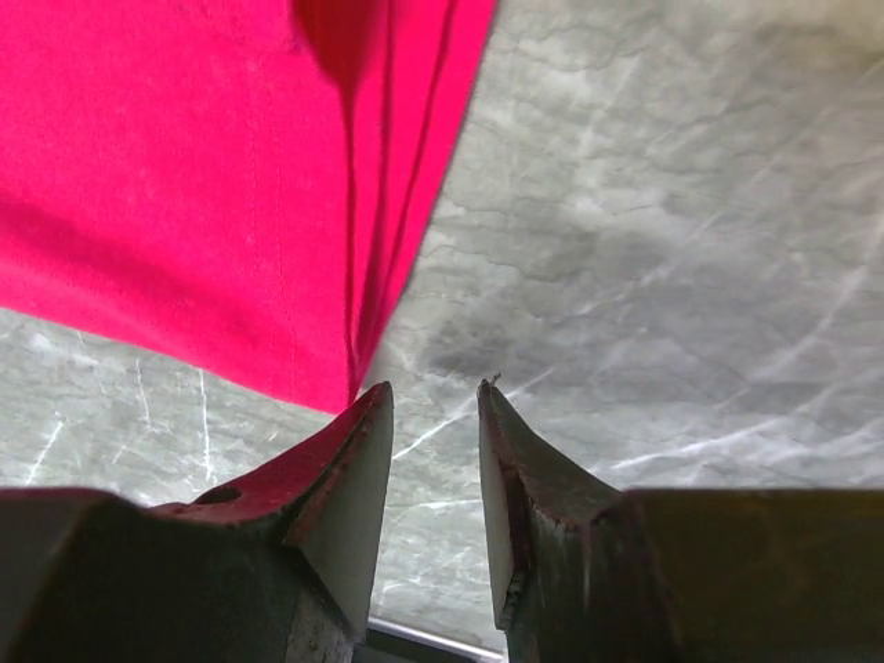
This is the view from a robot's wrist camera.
how far do I still have to push forward to be even with the crimson cloth seen at [223, 166]
Tell me briefly. Answer: 3.1 cm.
State whether the crimson cloth seen at [223, 166] appears left or right of the gripper. Tell me briefly. Answer: The crimson cloth seen at [223, 166]? left.
